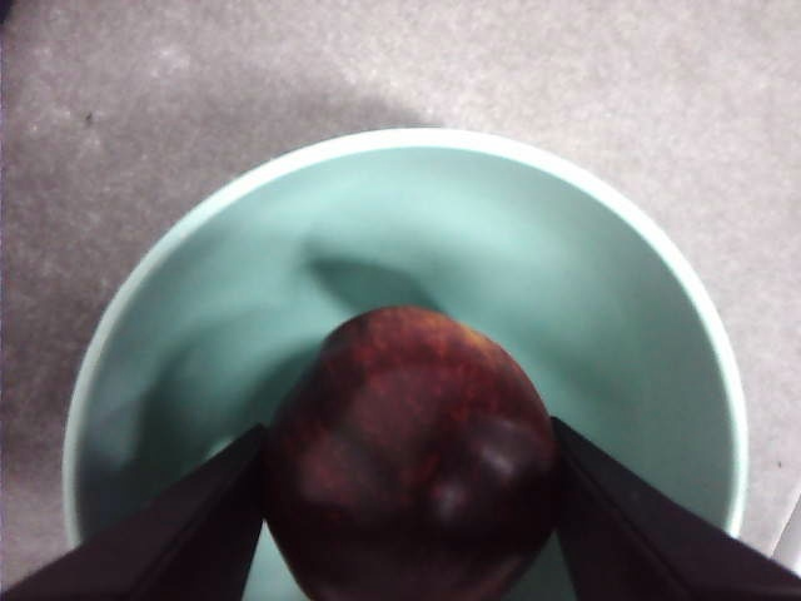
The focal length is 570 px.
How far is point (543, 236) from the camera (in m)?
0.120
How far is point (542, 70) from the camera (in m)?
0.155
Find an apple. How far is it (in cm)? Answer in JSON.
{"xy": [409, 450], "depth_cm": 9.2}
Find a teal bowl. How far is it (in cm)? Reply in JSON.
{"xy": [479, 228], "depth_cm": 12.7}
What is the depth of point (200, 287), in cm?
10.9
